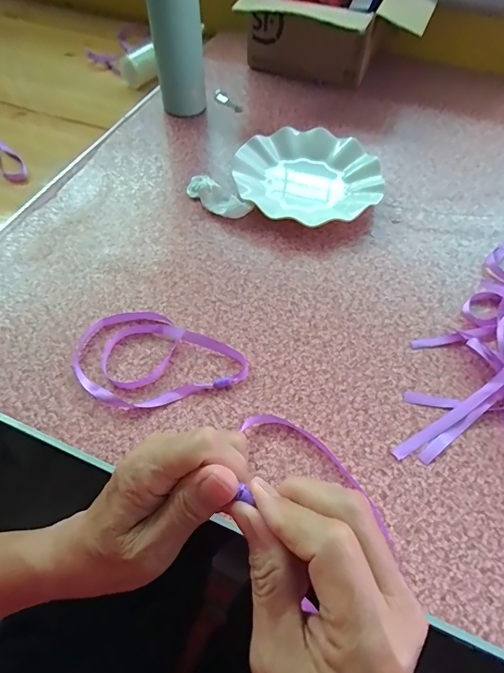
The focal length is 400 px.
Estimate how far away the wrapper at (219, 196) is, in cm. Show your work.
Opposite edges: (190, 181), (245, 215)
Actual size ≈ 8.1 cm
Size in the image = √((245 - 190)² + (215 - 181)²) = 65 px
Depth = focal length · actual size / size in the image = 400 · 8.1 / 65 = 49.8 cm
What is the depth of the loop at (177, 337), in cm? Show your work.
Opposite edges: (73, 371), (242, 354)
Actual size ≈ 15.7 cm
Size in the image = √((242 - 73)² + (371 - 354)²) = 170 px
Depth = focal length · actual size / size in the image = 400 · 15.7 / 170 = 36.9 cm
